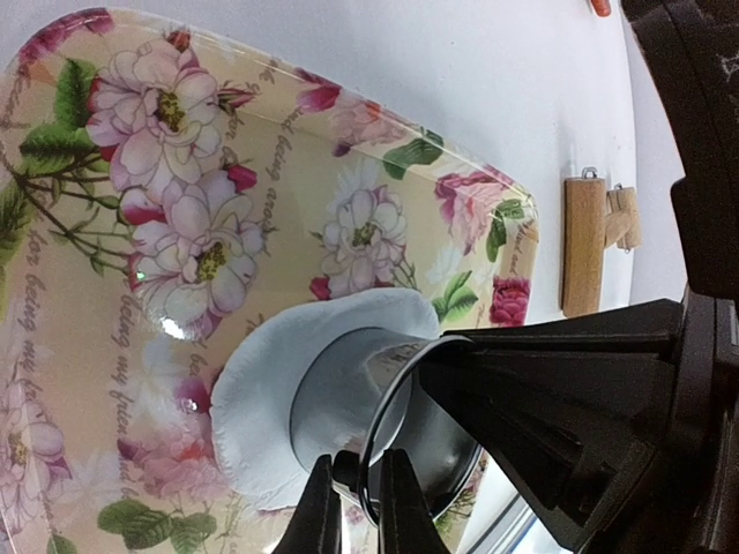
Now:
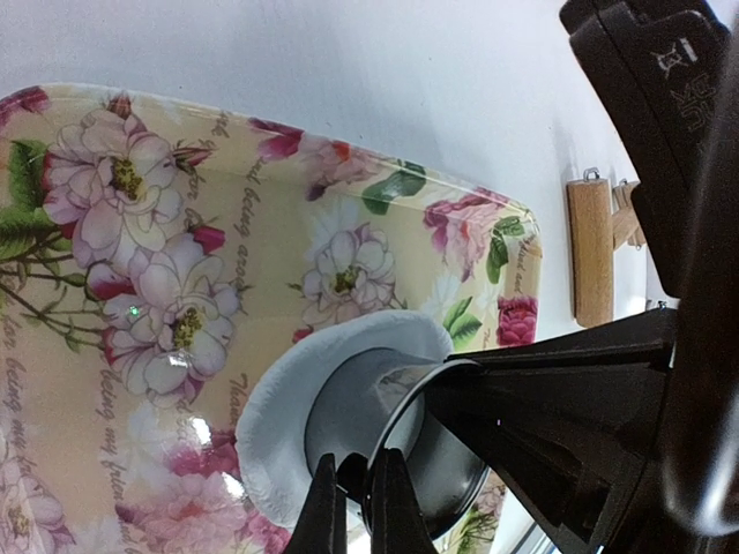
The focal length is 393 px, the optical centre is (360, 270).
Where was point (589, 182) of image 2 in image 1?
[587, 180]
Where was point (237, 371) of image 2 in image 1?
[254, 310]
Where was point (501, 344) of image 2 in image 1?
[493, 321]
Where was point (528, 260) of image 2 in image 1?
[525, 243]
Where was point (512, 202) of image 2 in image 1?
[516, 185]
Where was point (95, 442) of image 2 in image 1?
[106, 370]
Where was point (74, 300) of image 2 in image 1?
[105, 222]
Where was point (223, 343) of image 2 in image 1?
[244, 281]
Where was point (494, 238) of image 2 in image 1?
[495, 219]
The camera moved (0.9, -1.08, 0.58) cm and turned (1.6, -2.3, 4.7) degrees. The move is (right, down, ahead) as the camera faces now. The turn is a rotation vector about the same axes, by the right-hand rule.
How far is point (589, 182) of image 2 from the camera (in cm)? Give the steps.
In image 1: (587, 180)
Lens distortion: too large to triangulate
Depth: about 22.8 cm
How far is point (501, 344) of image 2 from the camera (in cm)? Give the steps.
In image 1: (493, 321)
Lens distortion: too large to triangulate
Depth: about 18.4 cm
